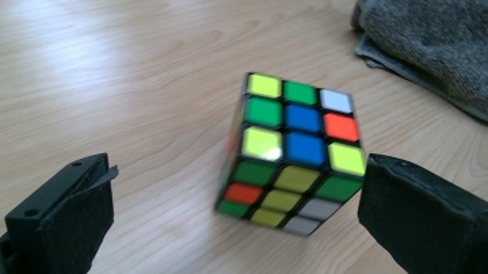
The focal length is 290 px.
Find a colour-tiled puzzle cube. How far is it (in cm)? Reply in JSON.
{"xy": [294, 166], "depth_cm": 11.9}
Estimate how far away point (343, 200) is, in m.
0.13
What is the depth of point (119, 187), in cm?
16.5
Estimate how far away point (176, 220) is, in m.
0.16
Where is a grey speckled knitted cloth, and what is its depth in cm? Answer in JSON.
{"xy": [426, 37], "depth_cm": 25.5}
